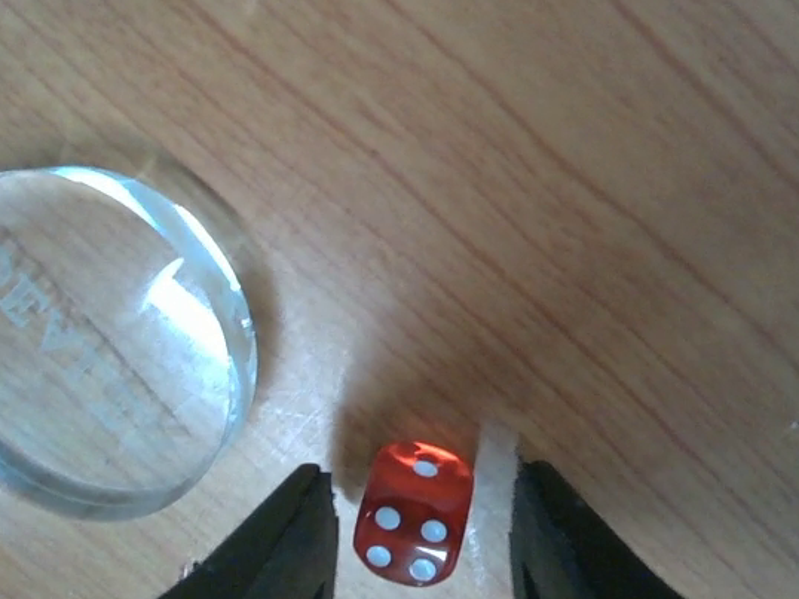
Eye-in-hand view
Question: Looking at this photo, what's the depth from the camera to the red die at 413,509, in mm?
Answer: 84 mm.

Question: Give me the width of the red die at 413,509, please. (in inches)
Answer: 0.6 in.

